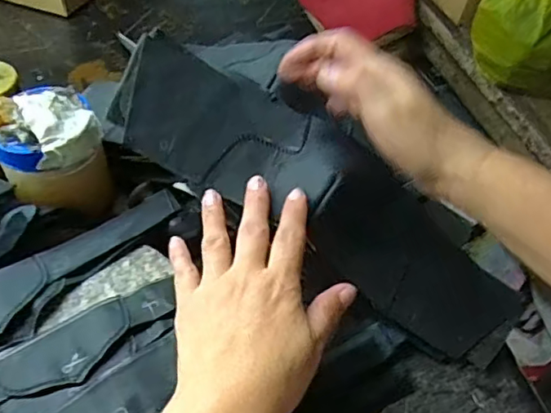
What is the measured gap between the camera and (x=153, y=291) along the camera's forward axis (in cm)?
40.1

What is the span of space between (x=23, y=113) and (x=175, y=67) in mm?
112

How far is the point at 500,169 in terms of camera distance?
1.066 feet

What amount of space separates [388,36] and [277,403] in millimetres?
1131

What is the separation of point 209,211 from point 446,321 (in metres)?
0.18

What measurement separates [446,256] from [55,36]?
0.51 meters

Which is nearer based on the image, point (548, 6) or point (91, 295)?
point (91, 295)

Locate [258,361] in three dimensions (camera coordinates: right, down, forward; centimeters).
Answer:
(-0.9, 8.1, 29.8)

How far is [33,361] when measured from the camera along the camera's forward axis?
1.183 feet

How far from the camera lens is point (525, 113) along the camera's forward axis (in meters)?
1.06

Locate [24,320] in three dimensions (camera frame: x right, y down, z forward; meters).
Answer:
(-0.167, 0.076, 0.377)

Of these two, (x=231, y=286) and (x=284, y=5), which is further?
(x=284, y=5)

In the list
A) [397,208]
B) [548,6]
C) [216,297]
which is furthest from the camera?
[548,6]

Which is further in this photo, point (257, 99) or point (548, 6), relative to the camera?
point (548, 6)

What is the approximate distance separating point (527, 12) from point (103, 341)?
901mm

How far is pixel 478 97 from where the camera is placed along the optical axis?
117.6 centimetres

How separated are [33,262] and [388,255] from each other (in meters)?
0.26

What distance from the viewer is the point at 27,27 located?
26.80 inches

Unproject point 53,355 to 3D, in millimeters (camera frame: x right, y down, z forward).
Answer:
(-142, 95, 364)

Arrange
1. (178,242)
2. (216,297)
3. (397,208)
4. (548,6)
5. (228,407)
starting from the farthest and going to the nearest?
(548,6)
(397,208)
(178,242)
(216,297)
(228,407)

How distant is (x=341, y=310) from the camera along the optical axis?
0.35 m

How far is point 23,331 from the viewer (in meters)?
0.37

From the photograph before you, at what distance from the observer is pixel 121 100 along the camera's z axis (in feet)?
1.27
